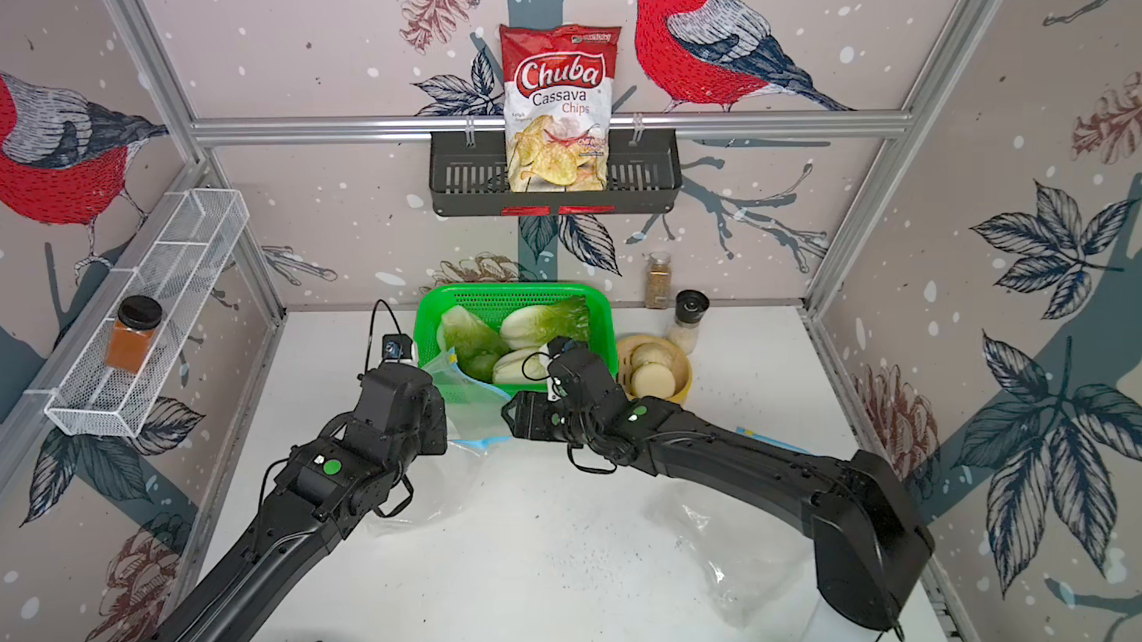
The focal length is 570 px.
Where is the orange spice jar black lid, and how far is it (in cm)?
(139, 316), 67.3 cm
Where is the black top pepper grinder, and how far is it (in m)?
(691, 305), 1.079 m
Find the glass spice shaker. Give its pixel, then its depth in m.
(658, 268), 1.204 m
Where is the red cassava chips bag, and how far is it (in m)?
(558, 77), 0.864 m
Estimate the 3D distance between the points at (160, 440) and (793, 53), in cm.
117.9
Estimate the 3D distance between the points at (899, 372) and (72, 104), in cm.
134.1
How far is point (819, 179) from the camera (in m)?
1.080
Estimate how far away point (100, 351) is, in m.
0.695
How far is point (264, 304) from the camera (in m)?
1.230
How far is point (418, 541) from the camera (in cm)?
88.6
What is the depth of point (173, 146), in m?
0.938
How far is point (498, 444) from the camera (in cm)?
78.8
